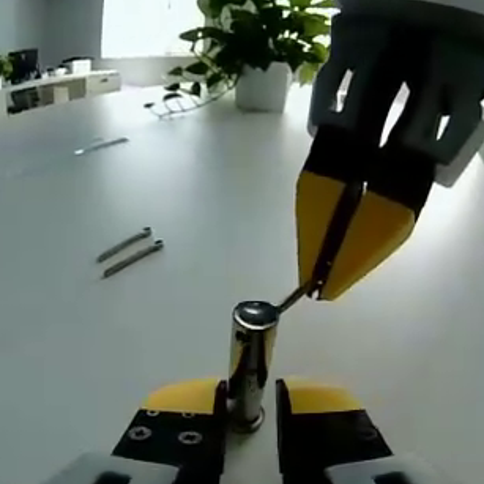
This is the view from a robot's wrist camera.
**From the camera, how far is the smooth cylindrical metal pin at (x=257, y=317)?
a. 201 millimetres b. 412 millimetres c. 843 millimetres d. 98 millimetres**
d

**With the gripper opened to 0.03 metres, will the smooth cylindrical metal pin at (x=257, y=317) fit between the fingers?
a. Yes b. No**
a

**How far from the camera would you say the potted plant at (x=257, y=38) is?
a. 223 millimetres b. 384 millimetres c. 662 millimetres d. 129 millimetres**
c

